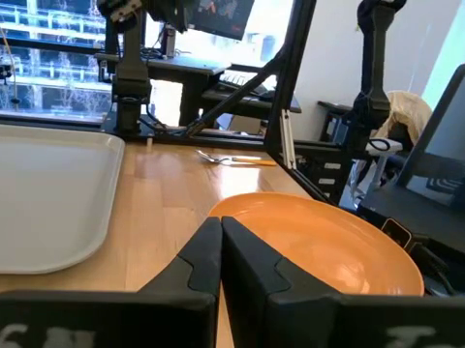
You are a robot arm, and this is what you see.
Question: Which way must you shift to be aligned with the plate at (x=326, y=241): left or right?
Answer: Right.

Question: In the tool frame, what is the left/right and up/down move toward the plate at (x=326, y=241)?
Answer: Right by 17.5 centimetres, down by 17.0 centimetres.

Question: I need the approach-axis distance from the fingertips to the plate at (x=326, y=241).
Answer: About 27.0 centimetres.

